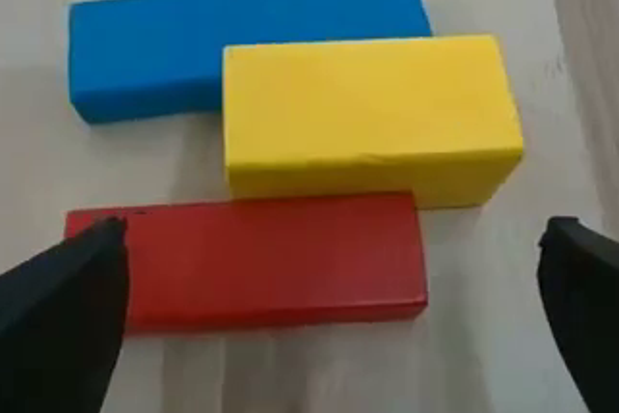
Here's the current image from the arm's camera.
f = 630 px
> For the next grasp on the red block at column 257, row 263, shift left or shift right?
Hmm, left.
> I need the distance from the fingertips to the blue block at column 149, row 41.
The gap is 7.4 cm.
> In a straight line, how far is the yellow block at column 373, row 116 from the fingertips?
3.1 cm in a straight line.
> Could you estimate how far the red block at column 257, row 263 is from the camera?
Around 13.0 cm.
